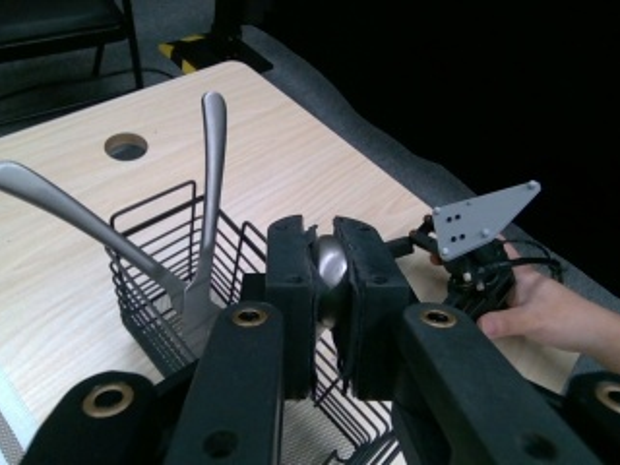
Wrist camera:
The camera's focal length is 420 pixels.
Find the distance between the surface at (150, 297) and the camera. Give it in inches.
14.9 inches
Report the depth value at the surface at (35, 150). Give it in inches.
17.8 inches
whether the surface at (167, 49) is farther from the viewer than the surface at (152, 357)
Yep
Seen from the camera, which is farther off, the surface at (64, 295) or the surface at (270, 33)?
The surface at (270, 33)
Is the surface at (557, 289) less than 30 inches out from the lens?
Yep
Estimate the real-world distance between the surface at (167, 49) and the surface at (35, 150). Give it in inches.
57.5 inches
